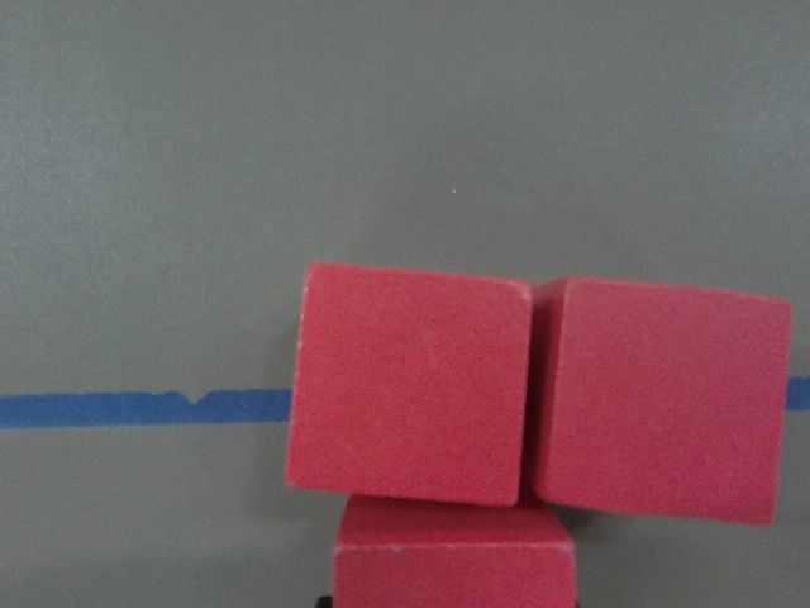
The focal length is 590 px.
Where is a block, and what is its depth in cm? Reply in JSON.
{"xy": [411, 367], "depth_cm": 13.0}
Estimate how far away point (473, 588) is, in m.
0.12
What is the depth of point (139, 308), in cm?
17.8
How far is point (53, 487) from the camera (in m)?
0.17
